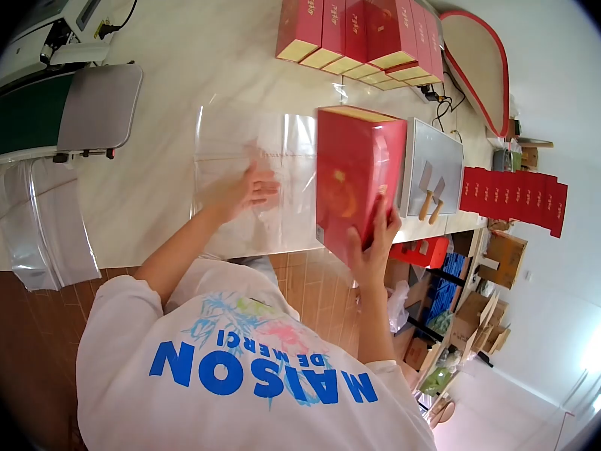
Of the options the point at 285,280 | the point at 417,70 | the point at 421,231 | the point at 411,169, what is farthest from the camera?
the point at 285,280

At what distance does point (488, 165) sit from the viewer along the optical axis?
48.98 inches

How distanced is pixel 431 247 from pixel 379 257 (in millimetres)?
1551

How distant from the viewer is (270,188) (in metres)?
0.492

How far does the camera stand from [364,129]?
0.856 ft

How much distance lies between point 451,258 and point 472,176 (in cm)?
182.5

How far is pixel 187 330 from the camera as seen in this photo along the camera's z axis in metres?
0.206

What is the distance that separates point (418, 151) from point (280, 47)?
0.498 metres

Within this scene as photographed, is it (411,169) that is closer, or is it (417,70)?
(417,70)

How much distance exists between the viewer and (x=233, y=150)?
19.89 inches

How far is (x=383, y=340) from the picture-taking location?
0.364 metres

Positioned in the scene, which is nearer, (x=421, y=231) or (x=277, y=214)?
(x=277, y=214)

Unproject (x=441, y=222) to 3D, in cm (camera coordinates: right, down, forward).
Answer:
(72.3, -1.5, 103.5)

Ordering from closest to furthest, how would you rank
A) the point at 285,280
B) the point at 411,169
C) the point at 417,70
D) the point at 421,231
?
the point at 417,70 → the point at 411,169 → the point at 421,231 → the point at 285,280

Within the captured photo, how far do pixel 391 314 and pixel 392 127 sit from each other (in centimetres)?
186.2

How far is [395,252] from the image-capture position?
183.0 cm

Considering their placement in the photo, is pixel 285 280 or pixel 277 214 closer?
pixel 277 214

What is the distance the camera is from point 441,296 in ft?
8.509

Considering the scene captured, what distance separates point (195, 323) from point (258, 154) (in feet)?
1.388

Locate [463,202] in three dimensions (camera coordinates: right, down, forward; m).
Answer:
(0.929, -0.133, 1.082)

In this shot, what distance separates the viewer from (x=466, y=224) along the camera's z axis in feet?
3.967

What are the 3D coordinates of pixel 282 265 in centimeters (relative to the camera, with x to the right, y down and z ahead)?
(-11.6, 25.0, 144.8)

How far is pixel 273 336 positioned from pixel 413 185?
592 millimetres
